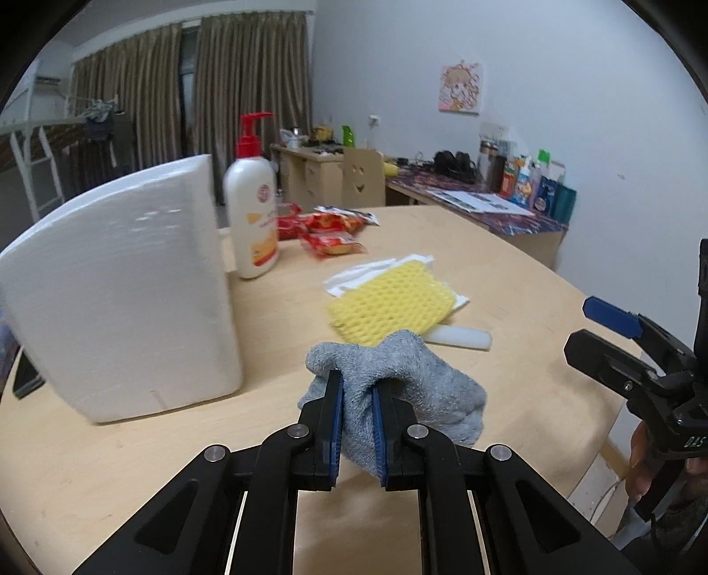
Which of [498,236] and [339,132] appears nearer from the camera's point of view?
[498,236]

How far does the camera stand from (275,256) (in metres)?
0.338

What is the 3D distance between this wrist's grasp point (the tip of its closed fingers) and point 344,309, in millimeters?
108

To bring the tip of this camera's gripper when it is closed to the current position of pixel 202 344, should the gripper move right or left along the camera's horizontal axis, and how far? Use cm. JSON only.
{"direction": "left", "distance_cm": 9.4}

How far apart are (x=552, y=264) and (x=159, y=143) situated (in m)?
3.796

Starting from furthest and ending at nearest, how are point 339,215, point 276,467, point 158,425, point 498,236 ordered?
point 498,236 > point 339,215 > point 158,425 > point 276,467

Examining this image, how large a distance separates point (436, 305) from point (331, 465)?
7.59 inches

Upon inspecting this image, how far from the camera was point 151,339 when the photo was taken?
12.7 centimetres

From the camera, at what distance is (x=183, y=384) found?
6.12 inches

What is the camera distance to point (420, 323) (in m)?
0.227

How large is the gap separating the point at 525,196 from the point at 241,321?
1021 millimetres

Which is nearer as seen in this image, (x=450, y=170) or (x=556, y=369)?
(x=556, y=369)

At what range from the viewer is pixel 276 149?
2391mm

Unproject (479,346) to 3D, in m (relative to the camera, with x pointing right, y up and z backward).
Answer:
(0.117, -0.037, -0.237)

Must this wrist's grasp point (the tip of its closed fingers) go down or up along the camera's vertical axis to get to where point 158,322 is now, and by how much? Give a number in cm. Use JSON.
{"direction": "up", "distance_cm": 2.6}

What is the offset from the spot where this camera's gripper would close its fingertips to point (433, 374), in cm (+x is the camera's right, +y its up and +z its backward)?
(3.5, 0.4, 1.2)

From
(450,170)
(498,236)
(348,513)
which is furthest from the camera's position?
(450,170)

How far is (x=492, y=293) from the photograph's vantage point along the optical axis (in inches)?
12.69

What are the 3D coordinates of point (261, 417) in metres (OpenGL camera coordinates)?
(-0.066, -0.077, -0.173)

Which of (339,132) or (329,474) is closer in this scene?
(329,474)

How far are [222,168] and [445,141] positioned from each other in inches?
105.37

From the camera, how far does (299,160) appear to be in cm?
202.2

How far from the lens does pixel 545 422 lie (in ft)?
0.562

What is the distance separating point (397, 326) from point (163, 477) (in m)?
0.214

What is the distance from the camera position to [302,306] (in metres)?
0.276

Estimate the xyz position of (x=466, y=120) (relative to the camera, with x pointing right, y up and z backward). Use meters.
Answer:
(0.549, 0.933, -1.036)

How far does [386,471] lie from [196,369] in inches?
5.68
